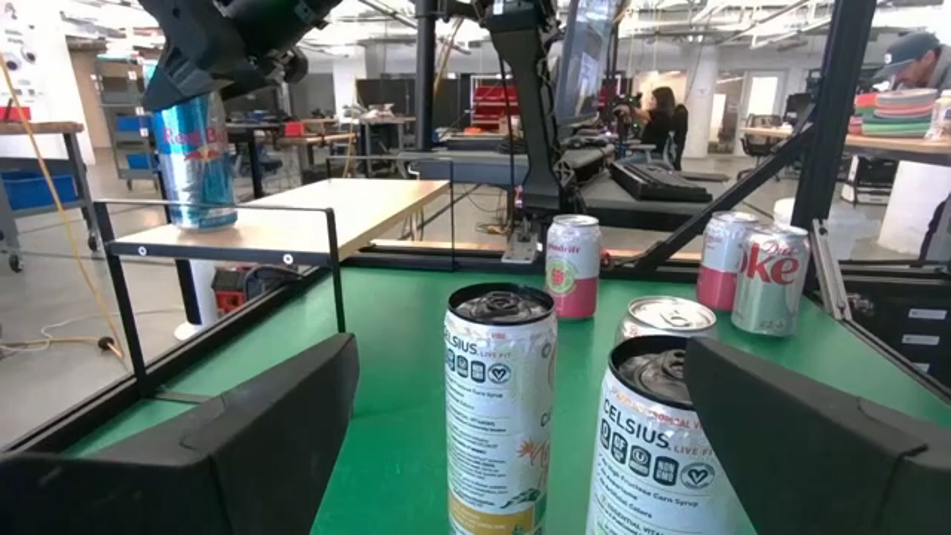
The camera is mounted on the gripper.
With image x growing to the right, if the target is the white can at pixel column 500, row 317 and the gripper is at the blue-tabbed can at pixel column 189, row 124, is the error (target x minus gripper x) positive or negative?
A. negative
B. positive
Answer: B. positive
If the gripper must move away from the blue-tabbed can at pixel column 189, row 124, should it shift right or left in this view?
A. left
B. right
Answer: B. right
